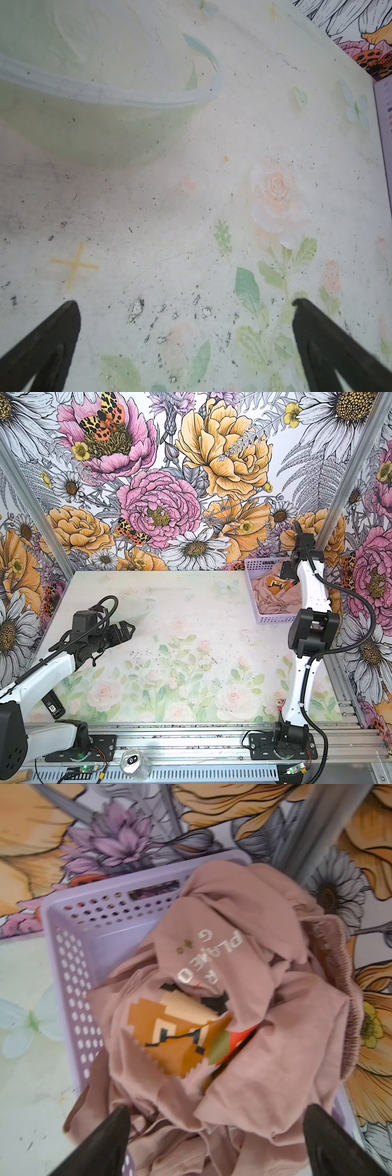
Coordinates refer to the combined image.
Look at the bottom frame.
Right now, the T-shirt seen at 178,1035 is 12.5 centimeters from the gripper tips.
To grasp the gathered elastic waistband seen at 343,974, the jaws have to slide right.
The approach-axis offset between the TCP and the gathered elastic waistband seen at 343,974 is 14.4 centimeters.
